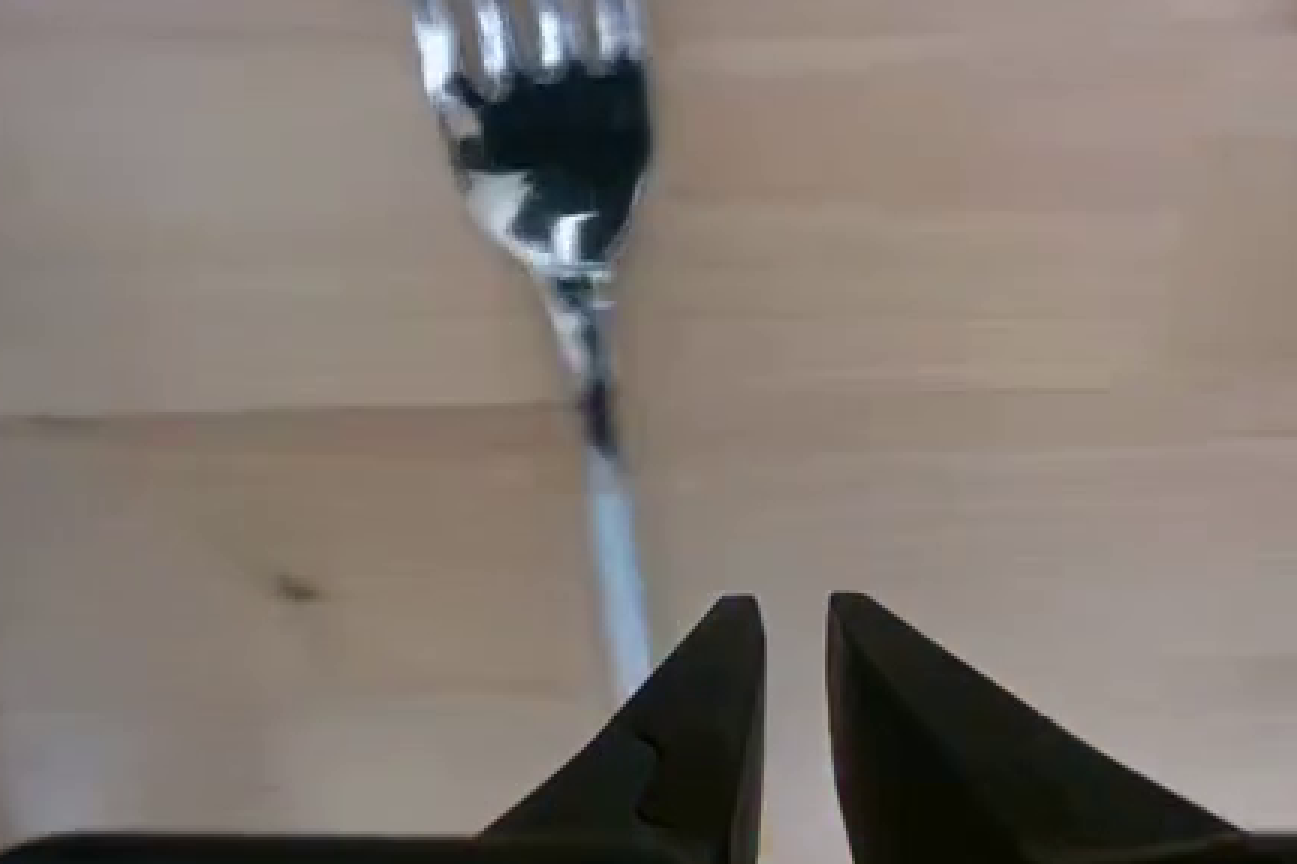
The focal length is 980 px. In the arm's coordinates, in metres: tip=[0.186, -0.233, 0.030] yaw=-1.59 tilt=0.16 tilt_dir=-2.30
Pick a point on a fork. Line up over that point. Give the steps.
Fork: pixel (558, 161)
Going straight down, the gripper lands at: (712, 448)
Offset right in the picture ≈ -0.021 m
Offset up in the picture ≈ 0.045 m
Picture right, in the arm's axes = (cos(yaw), sin(yaw)) = (cos(-1.59), sin(-1.59)) = (-0.019, -1.000)
Picture up, in the arm's axes = (-sin(yaw), cos(yaw)) = (1.000, -0.019)
Move = offset right × picture right + offset up × picture up = -0.021 × (-0.019, -1.000) + 0.045 × (1.000, -0.019) = (0.045, 0.020) m
Target = tip + move = (0.186, -0.233) + (0.045, 0.020) = (0.231, -0.213) m
Length of the move = √(0.045² + 0.020²) = 0.049 m
Already lined up (within 0.02 m)? 0.049 ≥ 0.02, so no
